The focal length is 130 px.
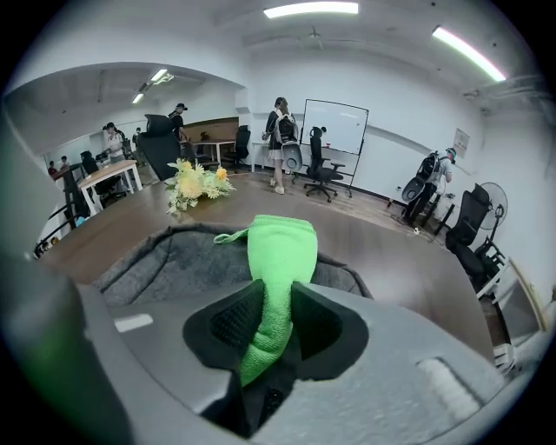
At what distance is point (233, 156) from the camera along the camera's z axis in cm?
313.0

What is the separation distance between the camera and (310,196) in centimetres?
223.6

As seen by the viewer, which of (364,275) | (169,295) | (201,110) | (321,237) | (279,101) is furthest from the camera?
(201,110)

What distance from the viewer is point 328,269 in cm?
13.4

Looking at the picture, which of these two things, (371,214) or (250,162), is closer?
(371,214)

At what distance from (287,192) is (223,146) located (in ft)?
8.69

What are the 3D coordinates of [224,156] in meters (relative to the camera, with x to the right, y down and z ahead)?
(-1.431, -1.622, 3.198)

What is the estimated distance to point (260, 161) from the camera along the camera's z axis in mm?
3414

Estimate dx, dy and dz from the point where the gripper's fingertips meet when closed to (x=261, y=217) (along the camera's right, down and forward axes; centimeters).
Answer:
(-0.9, -5.3, 1.9)

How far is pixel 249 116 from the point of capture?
2728 millimetres

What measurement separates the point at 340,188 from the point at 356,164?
623mm

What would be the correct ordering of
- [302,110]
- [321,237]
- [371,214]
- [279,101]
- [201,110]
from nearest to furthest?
[321,237] → [279,101] → [371,214] → [302,110] → [201,110]

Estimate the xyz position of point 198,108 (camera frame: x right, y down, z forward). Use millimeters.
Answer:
(-2580, -3546, 3131)

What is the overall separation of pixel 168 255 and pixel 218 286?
8.3 centimetres

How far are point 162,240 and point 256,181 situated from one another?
2669 millimetres

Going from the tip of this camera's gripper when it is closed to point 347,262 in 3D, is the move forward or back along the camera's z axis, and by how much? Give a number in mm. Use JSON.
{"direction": "forward", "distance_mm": 105}

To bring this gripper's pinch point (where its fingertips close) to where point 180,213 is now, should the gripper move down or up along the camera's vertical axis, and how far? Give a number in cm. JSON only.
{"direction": "up", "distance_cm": 6.3}

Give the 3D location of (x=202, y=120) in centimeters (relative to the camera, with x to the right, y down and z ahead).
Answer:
(-243.5, -314.6, 333.7)

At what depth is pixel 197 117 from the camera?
3335 mm

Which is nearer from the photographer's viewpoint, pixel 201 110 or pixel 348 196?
pixel 348 196

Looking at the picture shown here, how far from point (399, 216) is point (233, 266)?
2958 mm

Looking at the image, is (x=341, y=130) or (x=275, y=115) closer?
(x=275, y=115)

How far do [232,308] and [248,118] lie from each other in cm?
377.4

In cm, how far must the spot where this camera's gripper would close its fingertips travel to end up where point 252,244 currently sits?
3.4

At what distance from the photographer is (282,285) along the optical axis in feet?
0.31

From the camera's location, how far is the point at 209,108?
3.04 metres

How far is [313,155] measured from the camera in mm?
2000
